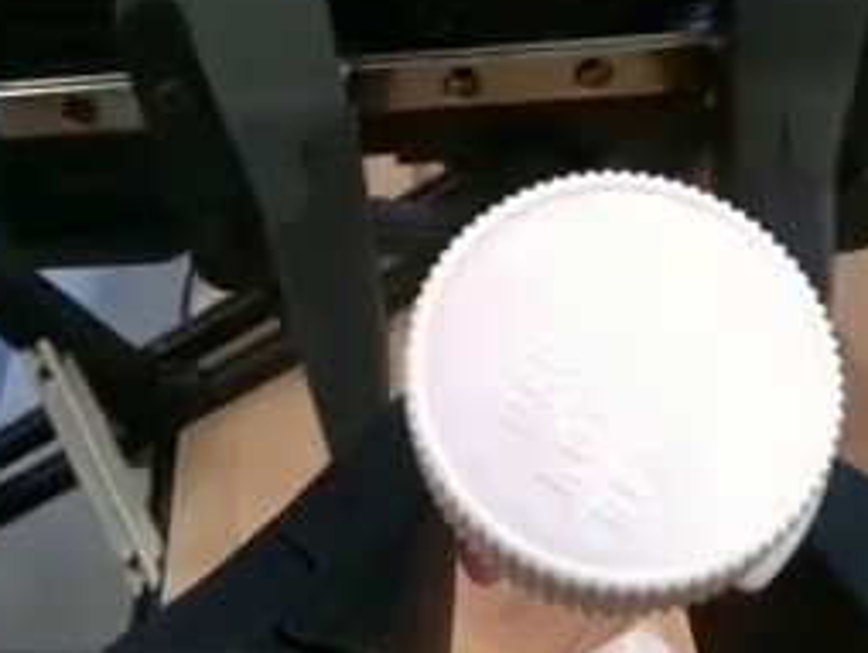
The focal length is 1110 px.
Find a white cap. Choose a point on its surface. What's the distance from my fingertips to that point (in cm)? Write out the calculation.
Where the fingertips would meet: at (573, 424), depth ~ 10.9 cm
White cap: at (623, 350), depth ~ 6.9 cm
Ahead = object depth - fingertip depth = 6.9 - 10.9 = -4.0 cm
Right of the fingertips ~ -0.1 cm
Down from the fingertips ~ -1.1 cm
Total distance = sqrt(ahead**2 + right**2 + down**2) = sqrt((-4.0)**2 + (-0.1)**2 + (-1.1)**2) = 4.1 cm
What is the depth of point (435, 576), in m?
0.083
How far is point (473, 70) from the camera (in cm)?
15.7
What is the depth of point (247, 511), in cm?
61.2
